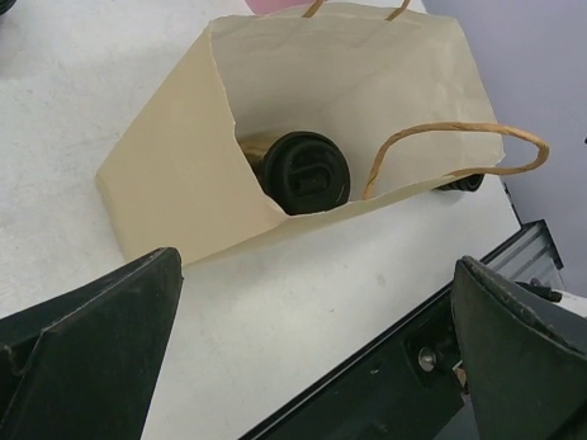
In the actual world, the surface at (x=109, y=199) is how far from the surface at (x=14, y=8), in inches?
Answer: 7.8
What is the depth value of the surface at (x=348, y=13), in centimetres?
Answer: 31.9
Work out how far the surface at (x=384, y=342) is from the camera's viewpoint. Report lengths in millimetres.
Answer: 606
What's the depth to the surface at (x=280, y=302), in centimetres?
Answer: 54.4
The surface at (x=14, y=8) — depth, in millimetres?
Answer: 466
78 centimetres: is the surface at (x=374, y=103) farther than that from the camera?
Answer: no
